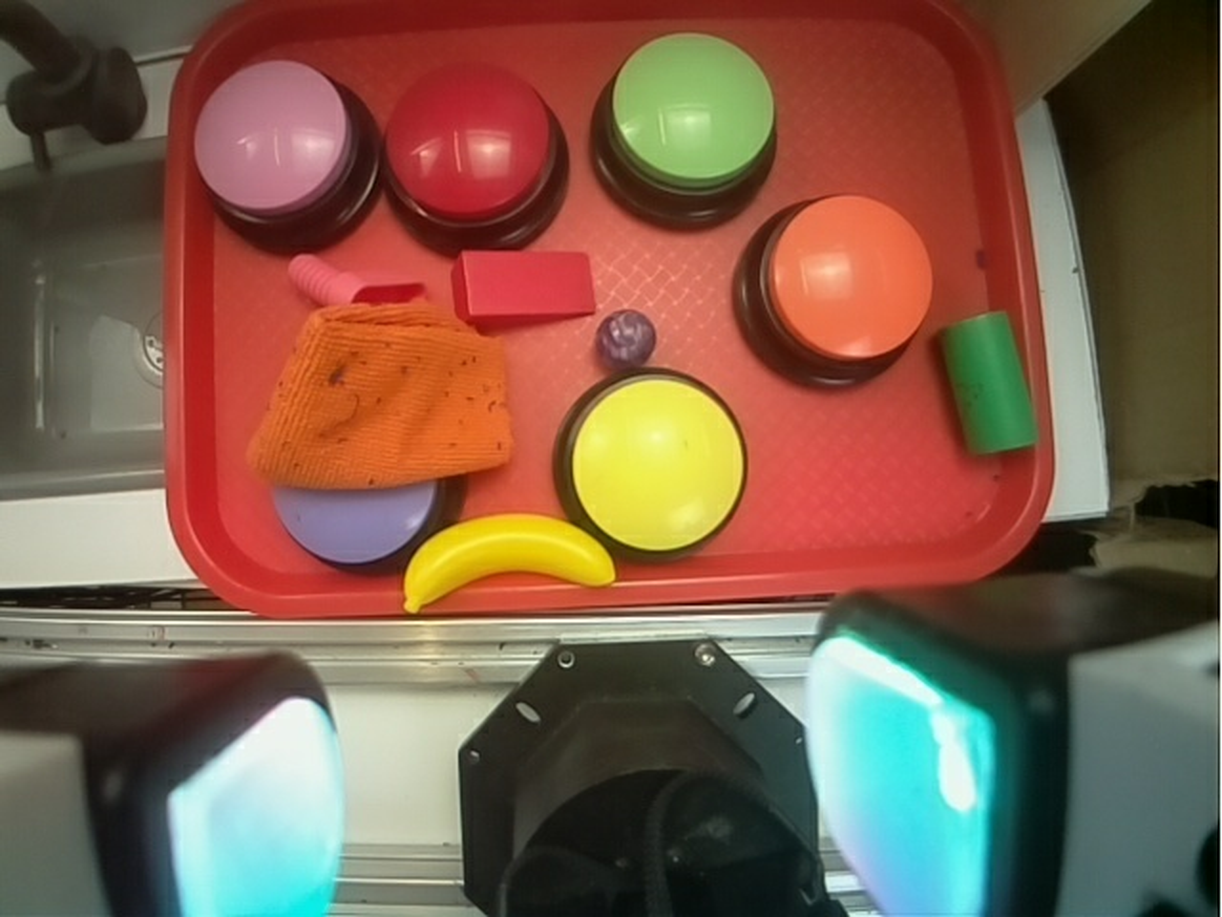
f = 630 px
Would the red block go between two walls 2.2in apart? Return a boolean.

True

How long is the red block at its longest point?

Around 2.5in long.

Estimate the camera's range to the red block.

Somewhere near 10.8in.

